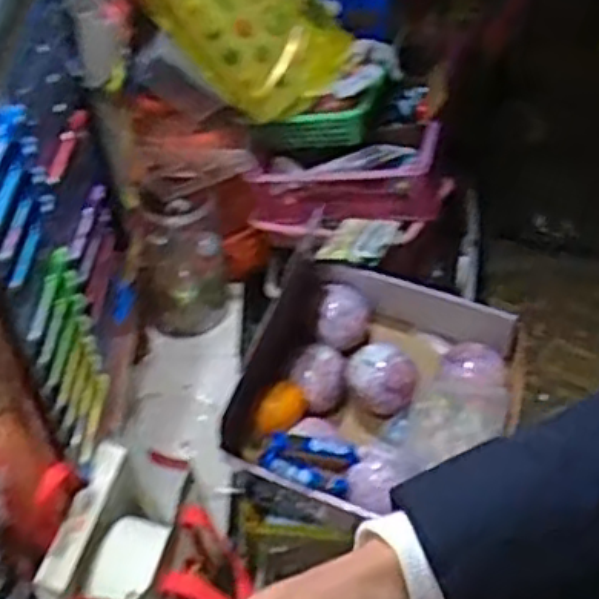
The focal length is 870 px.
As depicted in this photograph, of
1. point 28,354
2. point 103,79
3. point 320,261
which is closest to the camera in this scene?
point 28,354

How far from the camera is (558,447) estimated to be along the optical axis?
35.0 centimetres

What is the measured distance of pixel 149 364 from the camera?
54.83 inches

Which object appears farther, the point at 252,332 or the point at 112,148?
the point at 252,332

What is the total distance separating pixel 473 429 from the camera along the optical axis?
1.10 meters

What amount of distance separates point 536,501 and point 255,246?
115.7cm

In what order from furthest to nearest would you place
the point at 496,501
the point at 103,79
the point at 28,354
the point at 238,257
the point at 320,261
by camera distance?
the point at 238,257 > the point at 320,261 > the point at 103,79 > the point at 28,354 > the point at 496,501

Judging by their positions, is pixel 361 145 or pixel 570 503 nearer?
pixel 570 503

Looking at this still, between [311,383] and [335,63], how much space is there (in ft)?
1.55

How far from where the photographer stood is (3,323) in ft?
2.69

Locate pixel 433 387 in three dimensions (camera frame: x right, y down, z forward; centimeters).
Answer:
(17.5, 11.4, 114.8)

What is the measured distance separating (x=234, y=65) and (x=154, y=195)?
0.23 meters

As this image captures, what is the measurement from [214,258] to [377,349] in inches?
13.30

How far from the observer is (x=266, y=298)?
150.0 cm

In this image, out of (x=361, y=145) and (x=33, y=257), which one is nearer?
(x=33, y=257)

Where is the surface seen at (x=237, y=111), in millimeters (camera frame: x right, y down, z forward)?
(-92, -278, 1269)

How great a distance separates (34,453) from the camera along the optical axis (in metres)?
0.95

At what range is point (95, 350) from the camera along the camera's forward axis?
1.07 meters

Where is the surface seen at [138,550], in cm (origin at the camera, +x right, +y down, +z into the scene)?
(-20.1, 31.3, 110.4)

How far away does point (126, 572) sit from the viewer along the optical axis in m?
1.07

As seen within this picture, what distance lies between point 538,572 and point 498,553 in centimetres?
1.8

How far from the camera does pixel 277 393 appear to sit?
3.757 ft

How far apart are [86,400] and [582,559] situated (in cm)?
78.4
